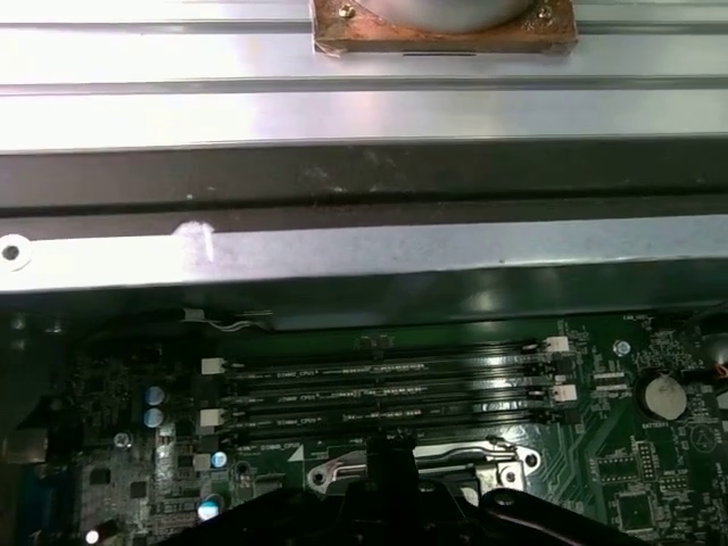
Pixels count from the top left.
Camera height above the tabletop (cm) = 22.1
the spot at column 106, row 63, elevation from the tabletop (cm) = 0.0
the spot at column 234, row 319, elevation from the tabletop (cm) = 3.6
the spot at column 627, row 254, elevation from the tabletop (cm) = 16.2
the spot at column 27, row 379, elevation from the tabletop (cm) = 6.7
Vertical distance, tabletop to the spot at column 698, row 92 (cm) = 0.0
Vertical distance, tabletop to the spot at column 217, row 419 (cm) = 3.0
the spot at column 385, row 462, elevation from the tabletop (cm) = 8.5
